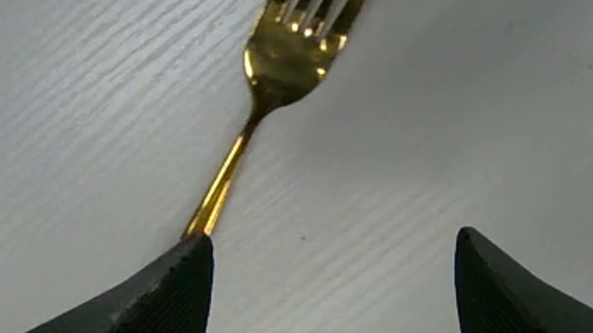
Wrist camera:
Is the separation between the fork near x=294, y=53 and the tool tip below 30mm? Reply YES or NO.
NO
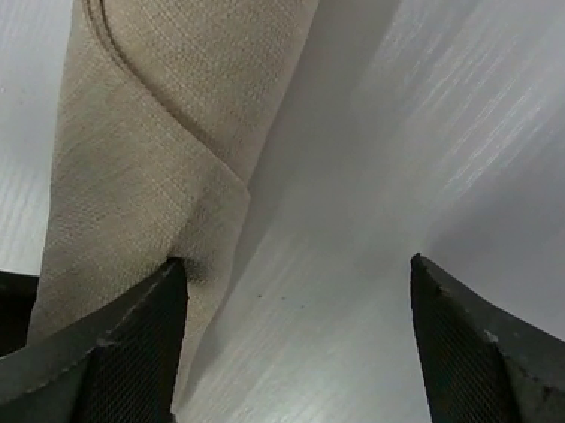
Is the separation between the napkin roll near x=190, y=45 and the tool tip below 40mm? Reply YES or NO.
NO
